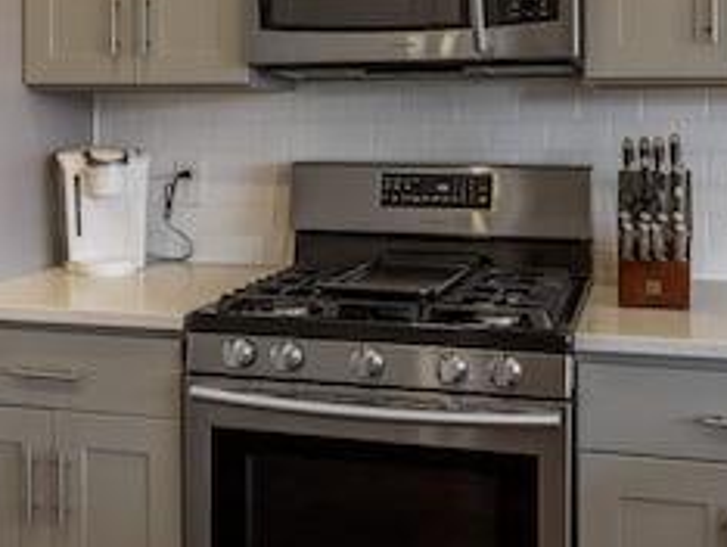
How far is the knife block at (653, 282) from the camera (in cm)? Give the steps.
Endpoints: (616, 285), (690, 285)
Actual span ~ 15.5 cm
Apparent span = 690 - 616 = 74 px
Focal length ~ 1050 px
Distance from the camera = focal length * actual span / apparent span = 1050 * 15.5 / 74 = 219.9 cm
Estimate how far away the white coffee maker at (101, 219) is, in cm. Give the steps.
Endpoints: (101, 146), (101, 276)
Actual span ~ 32.7 cm
Apparent span = 276 - 146 = 130 px
Distance from the camera = focal length * actual span / apparent span = 1050 * 32.7 / 130 = 264.1 cm
